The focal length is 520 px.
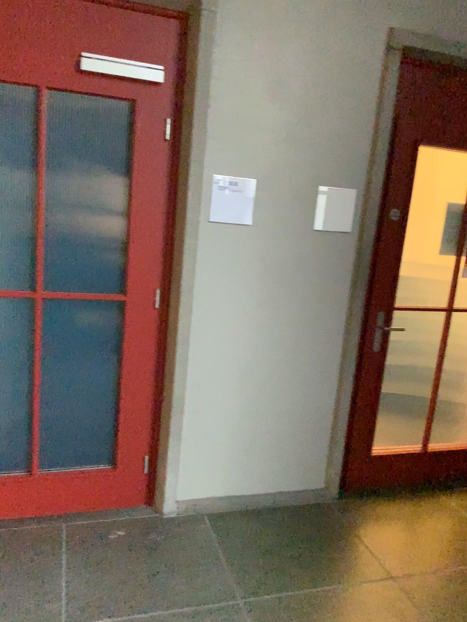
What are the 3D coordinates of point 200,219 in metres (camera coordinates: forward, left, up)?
(2.42, 0.15, 0.42)

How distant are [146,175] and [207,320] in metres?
0.74

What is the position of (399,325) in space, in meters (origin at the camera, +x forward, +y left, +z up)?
(2.96, -0.94, -0.08)

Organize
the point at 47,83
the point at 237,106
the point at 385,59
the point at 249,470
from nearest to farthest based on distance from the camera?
1. the point at 47,83
2. the point at 237,106
3. the point at 385,59
4. the point at 249,470

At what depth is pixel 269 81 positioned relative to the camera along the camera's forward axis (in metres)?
2.38

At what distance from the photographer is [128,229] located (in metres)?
2.39

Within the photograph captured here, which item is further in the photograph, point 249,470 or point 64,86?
point 249,470

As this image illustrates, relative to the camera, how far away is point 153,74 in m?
2.28

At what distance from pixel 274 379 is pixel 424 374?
0.99m

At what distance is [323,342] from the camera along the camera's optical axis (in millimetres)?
2770

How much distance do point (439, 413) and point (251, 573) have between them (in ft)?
5.04

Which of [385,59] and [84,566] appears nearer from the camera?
[84,566]

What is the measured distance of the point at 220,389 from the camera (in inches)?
104

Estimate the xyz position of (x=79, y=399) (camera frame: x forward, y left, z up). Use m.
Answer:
(2.52, 0.74, -0.42)

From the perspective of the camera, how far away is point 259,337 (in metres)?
2.65

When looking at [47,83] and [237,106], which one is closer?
[47,83]

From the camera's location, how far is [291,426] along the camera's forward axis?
2.82 metres

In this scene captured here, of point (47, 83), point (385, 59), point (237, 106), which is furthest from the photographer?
point (385, 59)

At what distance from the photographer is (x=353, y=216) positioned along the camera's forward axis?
2.66 meters

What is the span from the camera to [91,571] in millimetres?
2243

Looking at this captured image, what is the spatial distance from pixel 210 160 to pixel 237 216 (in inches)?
11.4

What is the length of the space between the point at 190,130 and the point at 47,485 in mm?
1808

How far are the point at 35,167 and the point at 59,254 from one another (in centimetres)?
38
